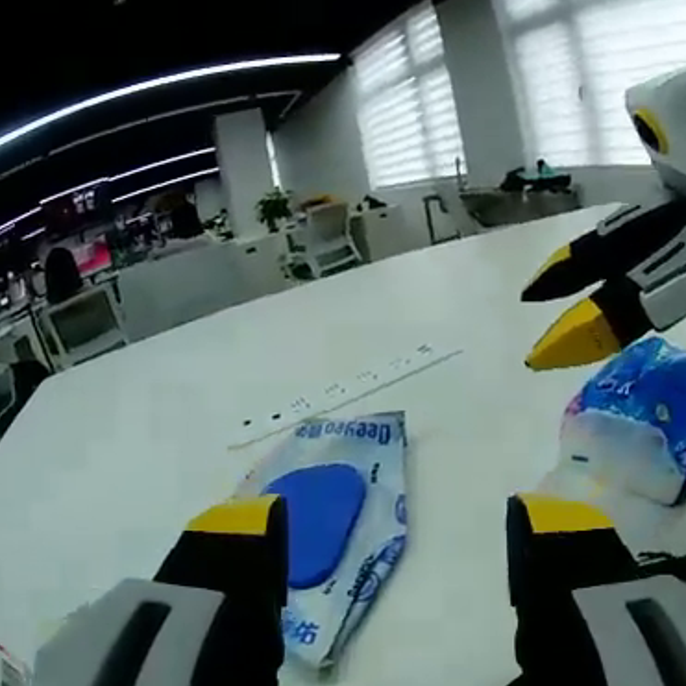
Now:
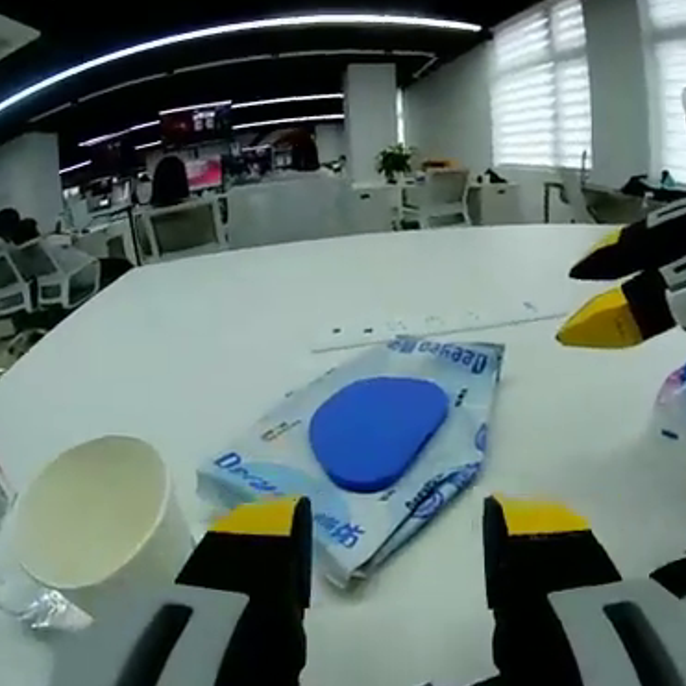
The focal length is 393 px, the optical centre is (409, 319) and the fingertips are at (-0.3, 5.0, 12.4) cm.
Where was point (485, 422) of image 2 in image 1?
[402, 493]
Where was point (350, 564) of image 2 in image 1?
[315, 658]
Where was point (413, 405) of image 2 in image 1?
[333, 491]
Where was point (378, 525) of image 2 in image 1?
[329, 618]
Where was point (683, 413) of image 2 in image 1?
[589, 435]
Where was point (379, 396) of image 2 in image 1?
[301, 488]
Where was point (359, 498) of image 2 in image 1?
[306, 594]
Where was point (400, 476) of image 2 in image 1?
[336, 565]
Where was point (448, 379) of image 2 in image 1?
[358, 457]
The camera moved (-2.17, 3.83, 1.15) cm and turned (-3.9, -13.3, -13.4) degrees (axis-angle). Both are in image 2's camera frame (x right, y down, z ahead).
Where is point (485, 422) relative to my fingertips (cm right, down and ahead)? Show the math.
In image 1: (402, 493)
Lens distortion: too large to triangulate
Depth ≈ 24.9 cm
Right of the camera ≈ 5.0 cm
Down from the camera ≈ 6.8 cm
From the fingertips = (right, down, depth) − fingertips = (5.0, 6.8, 24.9) − (-0.3, 5.0, 12.4) = (5.3, 1.8, 12.5) cm
If I closed now, would that point be between the fingertips? no
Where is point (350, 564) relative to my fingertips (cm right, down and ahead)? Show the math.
In image 1: (315, 658)
Lens distortion: too large to triangulate
Depth ≈ 14.2 cm
Right of the camera ≈ -2.5 cm
Down from the camera ≈ 10.4 cm
From the fingertips = (right, down, depth) − fingertips = (-2.5, 10.4, 14.2) − (-0.3, 5.0, 12.4) = (-2.2, 5.4, 1.8) cm
If I closed now, would that point be between the fingertips? no
